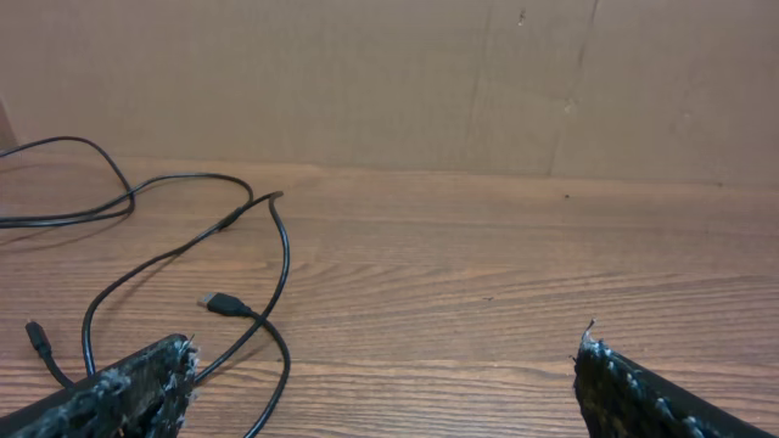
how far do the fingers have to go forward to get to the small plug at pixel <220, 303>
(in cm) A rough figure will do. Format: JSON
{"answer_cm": 20}
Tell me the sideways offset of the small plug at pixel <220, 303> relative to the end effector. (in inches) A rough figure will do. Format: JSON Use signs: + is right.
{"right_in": -6}
